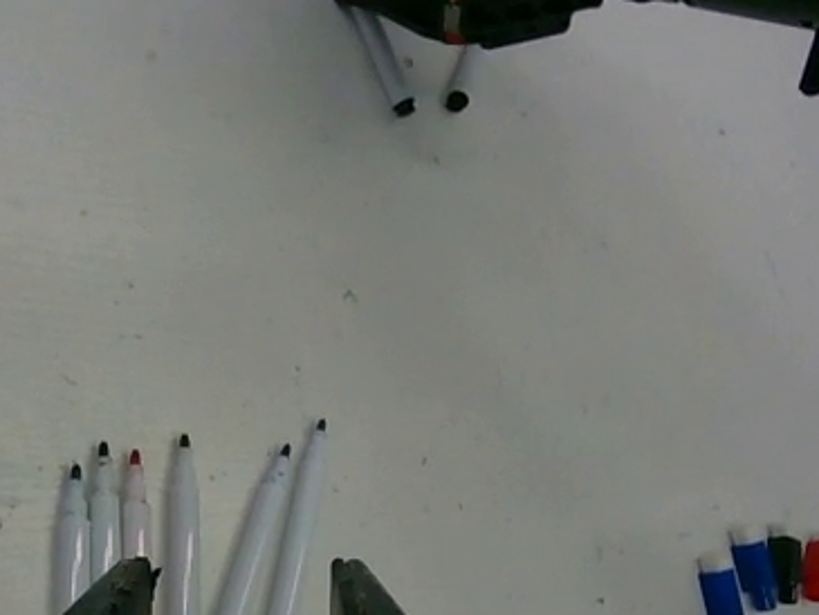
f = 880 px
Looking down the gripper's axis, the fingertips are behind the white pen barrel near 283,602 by 6.8 cm.
